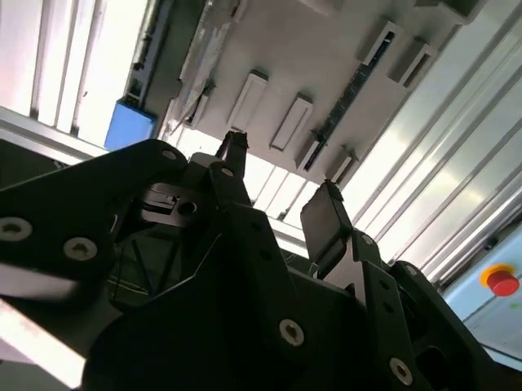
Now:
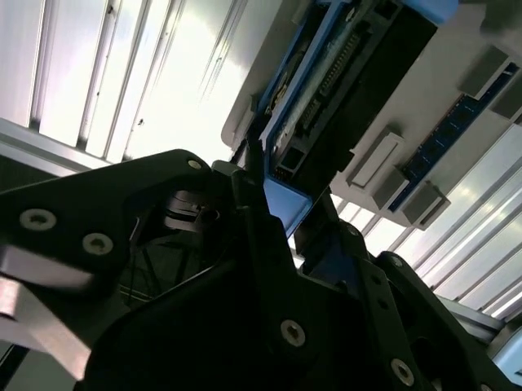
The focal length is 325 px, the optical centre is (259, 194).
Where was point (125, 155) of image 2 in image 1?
[74, 125]
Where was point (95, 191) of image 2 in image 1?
on the gripper
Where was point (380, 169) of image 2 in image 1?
[295, 133]
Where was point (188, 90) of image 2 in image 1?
[121, 64]
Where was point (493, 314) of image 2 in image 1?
[427, 277]
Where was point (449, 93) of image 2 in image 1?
[350, 62]
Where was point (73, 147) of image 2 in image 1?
[27, 116]
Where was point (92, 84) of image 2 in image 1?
[38, 60]
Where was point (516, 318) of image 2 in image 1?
[448, 280]
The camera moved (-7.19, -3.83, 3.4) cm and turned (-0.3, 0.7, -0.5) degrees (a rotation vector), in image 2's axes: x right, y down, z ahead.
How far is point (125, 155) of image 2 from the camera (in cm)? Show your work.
In image 1: (74, 125)
Lens distortion: small
With the camera's turn undone = (74, 125) rotated by (0.3, -0.7, 0.5) degrees = (69, 121)
Shift in x = 69 - 125 = -56 px
Pixels from centre = 69 - 259 = -190 px
Depth = (focal length * move right - pixels from centre * move ahead) / shift = (325 * (-7.19) - (-190) * 3.4) / (-56) = (-2336.75 - (-646)) / (-56) = -1690.75 / (-56) = 30.2 cm
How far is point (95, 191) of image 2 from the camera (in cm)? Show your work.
In image 1: it moves with the camera, so can't triangulate
Estimated depth: about 7.7 cm
